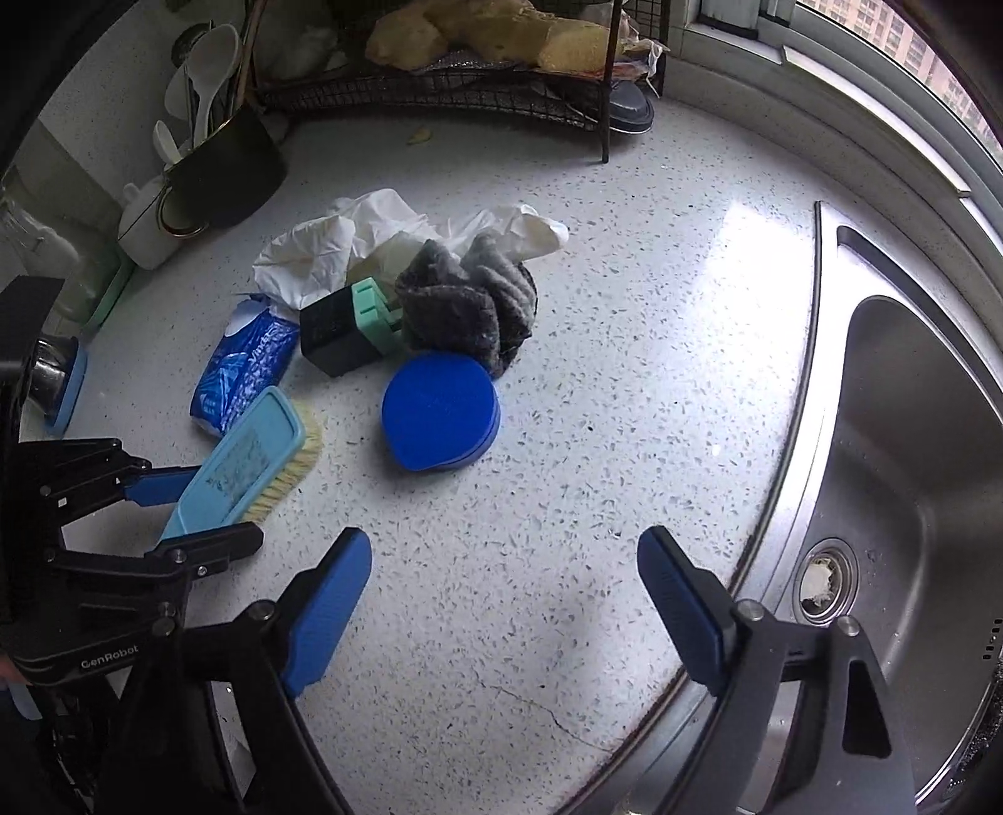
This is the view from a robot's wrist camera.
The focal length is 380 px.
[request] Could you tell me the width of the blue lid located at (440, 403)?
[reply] 4.5 cm
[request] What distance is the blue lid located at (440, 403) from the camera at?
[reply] 13.9 cm
